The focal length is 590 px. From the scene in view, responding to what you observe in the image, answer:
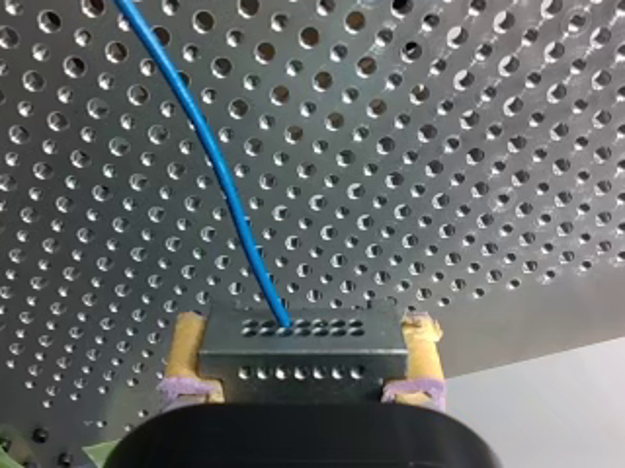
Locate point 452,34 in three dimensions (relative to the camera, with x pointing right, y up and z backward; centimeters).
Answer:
(6.1, 8.7, -26.2)

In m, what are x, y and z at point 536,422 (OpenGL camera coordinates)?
(0.160, -0.135, -0.423)

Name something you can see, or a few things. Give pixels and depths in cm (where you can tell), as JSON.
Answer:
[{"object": "perforated steel desk", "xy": [487, 147], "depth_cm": 29.0}, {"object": "dark grey perforated metal connector", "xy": [301, 365]}, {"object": "thin blue cable", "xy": [219, 166]}]

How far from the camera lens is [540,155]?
0.977ft

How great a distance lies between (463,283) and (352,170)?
102 mm

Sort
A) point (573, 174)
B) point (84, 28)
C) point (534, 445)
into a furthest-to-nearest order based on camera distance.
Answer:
1. point (534, 445)
2. point (573, 174)
3. point (84, 28)

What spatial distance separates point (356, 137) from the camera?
0.932 ft

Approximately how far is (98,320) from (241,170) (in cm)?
12.9

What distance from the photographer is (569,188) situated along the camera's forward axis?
0.307m

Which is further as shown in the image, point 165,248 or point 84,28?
point 165,248

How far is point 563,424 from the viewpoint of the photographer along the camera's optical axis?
1.396ft

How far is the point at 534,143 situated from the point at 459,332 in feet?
0.417

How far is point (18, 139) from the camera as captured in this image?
273mm

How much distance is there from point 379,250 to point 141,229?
128 millimetres

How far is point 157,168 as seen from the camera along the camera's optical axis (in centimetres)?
28.4

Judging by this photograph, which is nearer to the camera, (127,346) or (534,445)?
(127,346)

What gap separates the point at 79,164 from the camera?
0.281m

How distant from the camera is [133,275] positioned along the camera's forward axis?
1.052 ft
